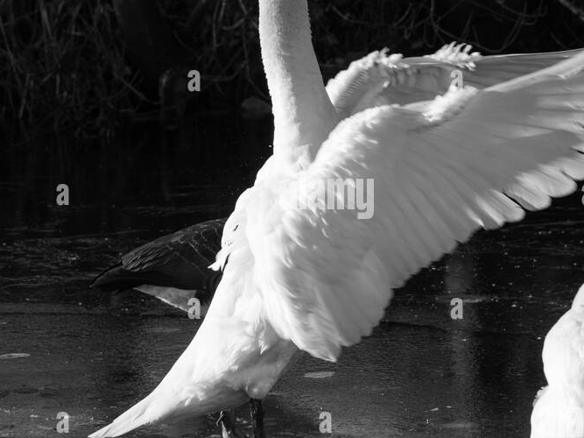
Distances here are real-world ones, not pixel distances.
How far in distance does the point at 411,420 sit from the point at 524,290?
2450 mm

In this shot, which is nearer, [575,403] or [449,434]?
[575,403]

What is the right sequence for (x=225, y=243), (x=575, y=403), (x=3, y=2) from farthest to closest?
1. (x=3, y=2)
2. (x=225, y=243)
3. (x=575, y=403)

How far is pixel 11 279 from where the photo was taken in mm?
9071

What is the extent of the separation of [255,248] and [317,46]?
1103 cm

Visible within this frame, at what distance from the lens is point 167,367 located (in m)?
7.23

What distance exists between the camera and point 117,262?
26.8 feet

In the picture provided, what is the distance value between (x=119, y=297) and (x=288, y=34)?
2.92 meters

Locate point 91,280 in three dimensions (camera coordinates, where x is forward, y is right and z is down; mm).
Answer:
(8879, -1211, 373)

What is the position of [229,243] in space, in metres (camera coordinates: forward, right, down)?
(5.63, -0.24, 0.10)

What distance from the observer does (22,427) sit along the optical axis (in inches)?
247

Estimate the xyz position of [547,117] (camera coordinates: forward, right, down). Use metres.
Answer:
(4.54, 0.80, -0.31)

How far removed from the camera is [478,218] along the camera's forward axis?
467 cm

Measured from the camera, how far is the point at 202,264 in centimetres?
714

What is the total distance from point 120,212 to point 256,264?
612 cm

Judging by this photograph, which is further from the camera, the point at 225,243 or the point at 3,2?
the point at 3,2

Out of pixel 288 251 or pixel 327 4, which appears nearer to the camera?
pixel 288 251

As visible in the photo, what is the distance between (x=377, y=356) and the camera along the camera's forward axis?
729 centimetres

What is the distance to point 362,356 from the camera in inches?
288

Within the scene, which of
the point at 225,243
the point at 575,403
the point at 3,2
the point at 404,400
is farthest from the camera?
the point at 3,2

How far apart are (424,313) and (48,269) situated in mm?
2562

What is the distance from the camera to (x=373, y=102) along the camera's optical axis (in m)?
6.67

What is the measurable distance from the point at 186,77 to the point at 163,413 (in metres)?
10.4
